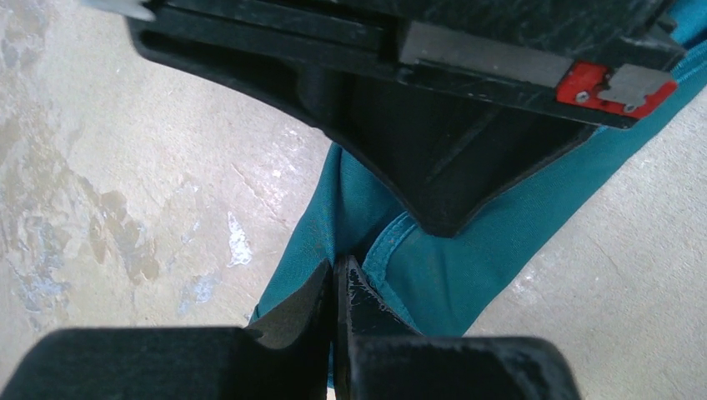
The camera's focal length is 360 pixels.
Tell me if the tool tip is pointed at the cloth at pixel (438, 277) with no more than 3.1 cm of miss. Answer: No.
